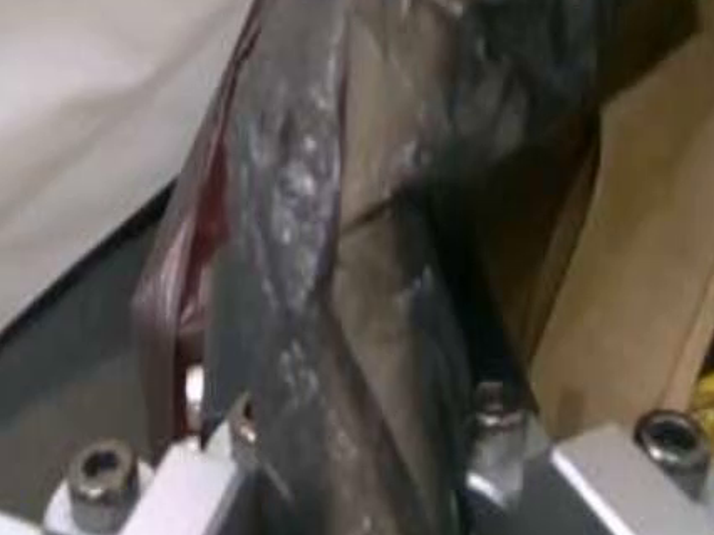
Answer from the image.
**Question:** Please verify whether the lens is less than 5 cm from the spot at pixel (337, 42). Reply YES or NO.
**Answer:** NO

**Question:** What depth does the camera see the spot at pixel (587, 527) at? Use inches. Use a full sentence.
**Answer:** From the viewpoint of this photo, the spot at pixel (587, 527) is 3.5 in away.

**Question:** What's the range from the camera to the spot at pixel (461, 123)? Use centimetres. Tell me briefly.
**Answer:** The depth of the spot at pixel (461, 123) is 11.0 cm.

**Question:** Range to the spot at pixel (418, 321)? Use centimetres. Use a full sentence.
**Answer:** Relative to the camera, the spot at pixel (418, 321) sits at a depth of 10.4 cm.

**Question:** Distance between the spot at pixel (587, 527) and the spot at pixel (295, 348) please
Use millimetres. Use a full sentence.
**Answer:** The straight-line distance between the spot at pixel (587, 527) and the spot at pixel (295, 348) is 36 mm.

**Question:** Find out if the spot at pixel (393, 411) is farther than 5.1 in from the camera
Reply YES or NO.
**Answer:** NO

